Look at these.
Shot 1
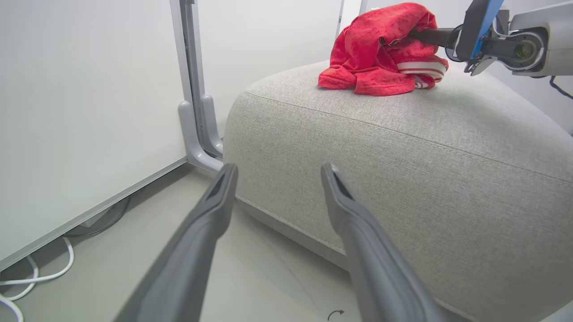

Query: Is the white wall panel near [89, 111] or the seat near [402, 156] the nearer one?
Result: The seat
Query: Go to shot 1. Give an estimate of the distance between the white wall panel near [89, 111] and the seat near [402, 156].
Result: 0.546 m
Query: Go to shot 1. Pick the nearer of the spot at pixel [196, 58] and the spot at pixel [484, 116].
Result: The spot at pixel [484, 116]
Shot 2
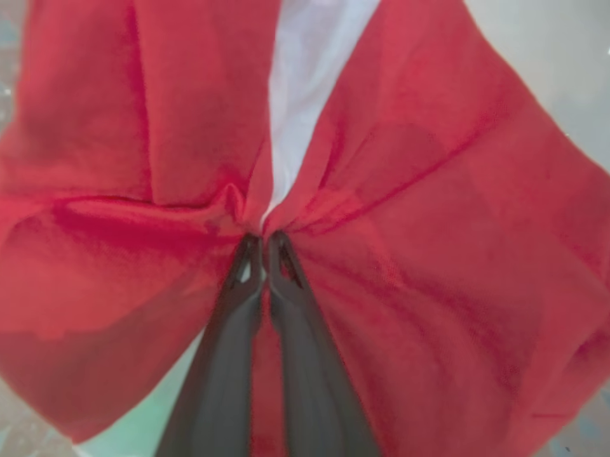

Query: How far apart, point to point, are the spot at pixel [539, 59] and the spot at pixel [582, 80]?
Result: 0.018 m
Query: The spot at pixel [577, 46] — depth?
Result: 0.104 m
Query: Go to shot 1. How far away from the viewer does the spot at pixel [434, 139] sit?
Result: 0.256 m
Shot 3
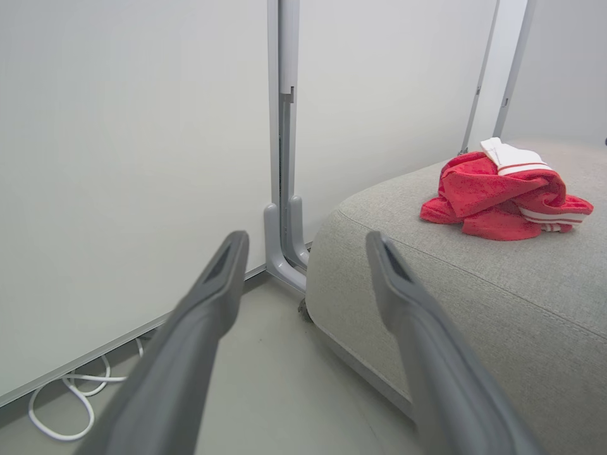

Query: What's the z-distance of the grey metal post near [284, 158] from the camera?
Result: 0.738 m
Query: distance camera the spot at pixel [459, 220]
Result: 0.396 m
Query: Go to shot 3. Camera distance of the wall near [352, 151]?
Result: 0.895 m
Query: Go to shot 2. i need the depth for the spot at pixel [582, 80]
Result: 0.107 m
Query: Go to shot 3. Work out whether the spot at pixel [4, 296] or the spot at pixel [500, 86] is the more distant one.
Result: The spot at pixel [500, 86]
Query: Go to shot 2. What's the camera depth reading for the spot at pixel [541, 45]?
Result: 0.104 m
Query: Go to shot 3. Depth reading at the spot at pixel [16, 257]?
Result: 0.443 m
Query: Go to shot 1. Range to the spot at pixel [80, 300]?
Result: 0.377 m
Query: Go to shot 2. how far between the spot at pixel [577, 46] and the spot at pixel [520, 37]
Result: 0.021 m
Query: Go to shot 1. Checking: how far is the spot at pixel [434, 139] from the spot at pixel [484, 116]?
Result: 0.091 m
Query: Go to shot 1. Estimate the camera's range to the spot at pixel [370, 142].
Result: 0.282 m
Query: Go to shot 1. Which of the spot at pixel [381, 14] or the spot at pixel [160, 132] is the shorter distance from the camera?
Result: The spot at pixel [381, 14]
